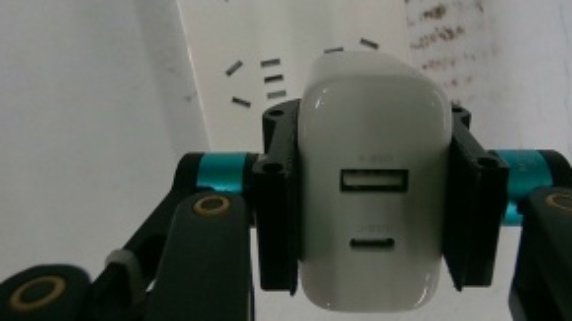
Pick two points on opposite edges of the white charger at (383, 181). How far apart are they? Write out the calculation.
Physical span ≈ 2.8 cm
Edges: (302, 181), (444, 181)
Span in the image = 444 − 302 = 142 px
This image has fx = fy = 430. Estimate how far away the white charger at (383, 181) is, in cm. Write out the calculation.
Distance = focal length × physical span / span in the image = 430 × 2.8 / 142 = 8.5 cm
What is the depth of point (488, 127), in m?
0.21
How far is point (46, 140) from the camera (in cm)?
19.6
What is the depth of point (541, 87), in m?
0.21
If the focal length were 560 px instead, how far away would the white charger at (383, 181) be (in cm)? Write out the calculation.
Distance = focal length × physical span / span in the image = 560 × 2.8 / 142 = 11.0 cm
